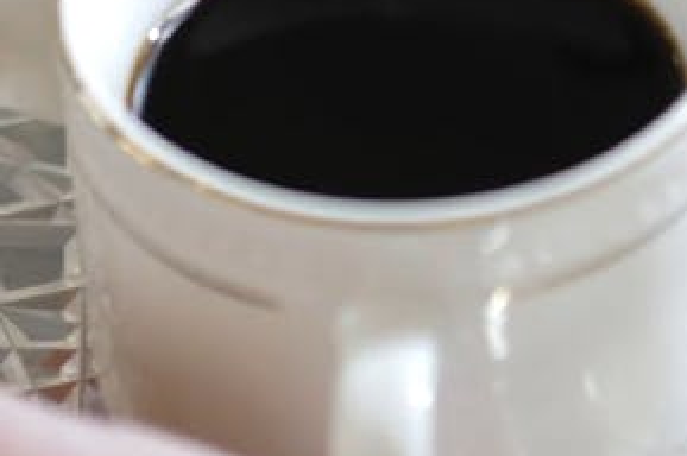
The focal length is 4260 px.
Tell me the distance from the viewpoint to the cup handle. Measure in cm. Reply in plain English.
About 39.4 centimetres from the camera.
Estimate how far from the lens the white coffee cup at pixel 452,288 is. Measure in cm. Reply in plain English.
It's about 39.7 centimetres away.
